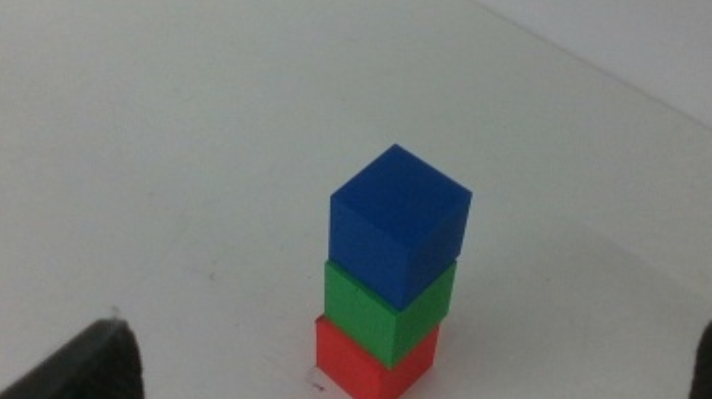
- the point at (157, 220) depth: 59.7 centimeters
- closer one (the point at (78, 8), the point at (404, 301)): the point at (404, 301)
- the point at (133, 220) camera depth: 59.6 centimeters
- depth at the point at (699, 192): 64.3 centimeters
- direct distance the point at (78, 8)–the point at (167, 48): 8.8 centimeters
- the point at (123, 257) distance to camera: 57.9 centimeters
